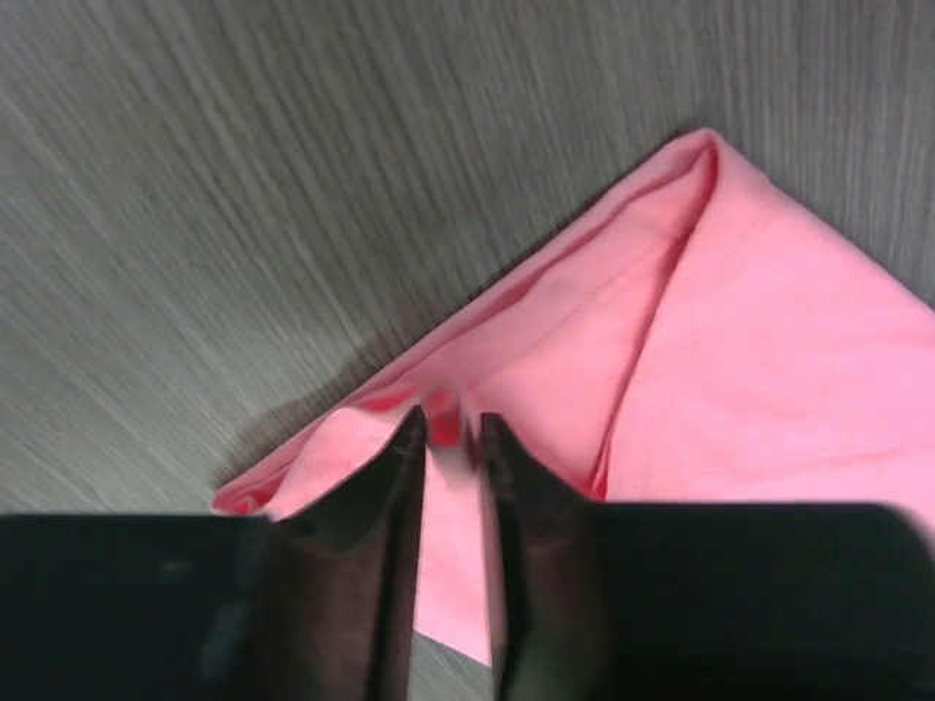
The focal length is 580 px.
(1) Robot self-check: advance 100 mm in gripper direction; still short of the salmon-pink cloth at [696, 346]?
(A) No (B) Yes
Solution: A
